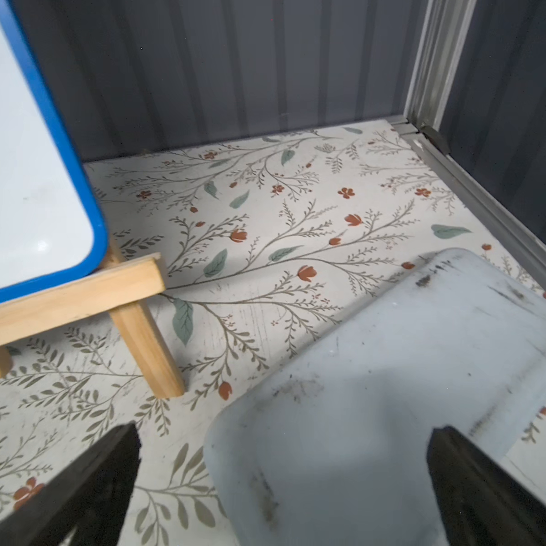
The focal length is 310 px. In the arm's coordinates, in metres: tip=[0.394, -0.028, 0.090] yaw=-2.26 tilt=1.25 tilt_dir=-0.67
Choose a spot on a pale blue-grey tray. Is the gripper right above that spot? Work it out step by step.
Pale blue-grey tray: at (406, 379)
Where the gripper would land: (293, 482)
Offset right in the picture ≈ 0.057 m
Offset up in the picture ≈ 0.041 m
Picture right, in the arm's axes = (cos(yaw), sin(yaw)) = (cos(-2.26), sin(-2.26)) = (-0.636, -0.772)
Picture up, in the arm's axes = (-sin(yaw), cos(yaw)) = (0.772, -0.636)
Move = offset right · picture right + offset up · picture up = 0.057 · (-0.636, -0.772) + 0.041 · (0.772, -0.636) = (-0.005, -0.070) m
New position = tip + move = (0.394, -0.028) + (-0.005, -0.070) = (0.389, -0.098) m
Distance to move = √((-0.005)² + (-0.070)²) = 0.070 m
Lined up (within 0.02 m)? 0.070 ≥ 0.02, so no
